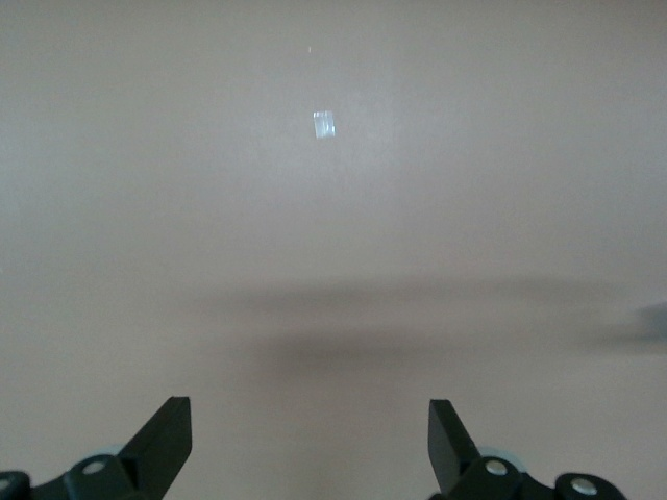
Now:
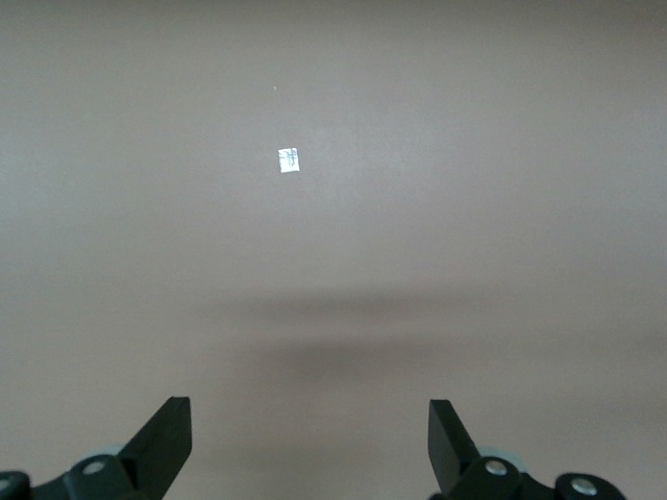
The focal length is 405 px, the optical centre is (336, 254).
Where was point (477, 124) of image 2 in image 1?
[517, 86]
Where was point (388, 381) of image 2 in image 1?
[424, 349]
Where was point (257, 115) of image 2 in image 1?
[292, 77]
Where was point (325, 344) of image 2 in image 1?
[361, 313]
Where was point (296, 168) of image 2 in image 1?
[332, 132]
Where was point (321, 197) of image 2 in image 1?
[357, 163]
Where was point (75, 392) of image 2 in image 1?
[105, 366]
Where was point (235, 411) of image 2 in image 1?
[269, 383]
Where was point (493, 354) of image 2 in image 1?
[529, 321]
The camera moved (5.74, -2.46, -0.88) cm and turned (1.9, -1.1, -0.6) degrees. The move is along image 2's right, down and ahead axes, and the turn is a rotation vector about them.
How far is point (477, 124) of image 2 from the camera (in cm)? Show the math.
In image 1: (517, 86)
Lens distortion: small
With the camera's turn undone = (517, 86) rotated by (-1.9, 1.1, 0.6) degrees = (526, 102)
Disparity in x = 526 − 477 = 49 px
Pixels from centre = 526 − 336 = 190 px
Depth = (focal length × move right − pixels from centre × move ahead) ÷ disparity = (405 × 5.74 − 190 × (-0.88)) ÷ 49 = (2324.7 − (-167.2)) ÷ 49 = 2491.9 ÷ 49 = 50.9 cm
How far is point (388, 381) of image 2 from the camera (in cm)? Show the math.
In image 1: (424, 349)
Lens distortion: small
With the camera's turn undone = (424, 349) rotated by (-1.9, 1.1, 0.6) degrees = (432, 365)
Disparity in x = 432 − 388 = 44 px
Pixels from centre = 432 − 336 = 96 px
Depth = (focal length × move right − pixels from centre × move ahead) ÷ disparity = (405 × 5.74 − 96 × (-0.88)) ÷ 44 = (2324.7 − (-84.48)) ÷ 44 = 2409.18 ÷ 44 = 54.8 cm
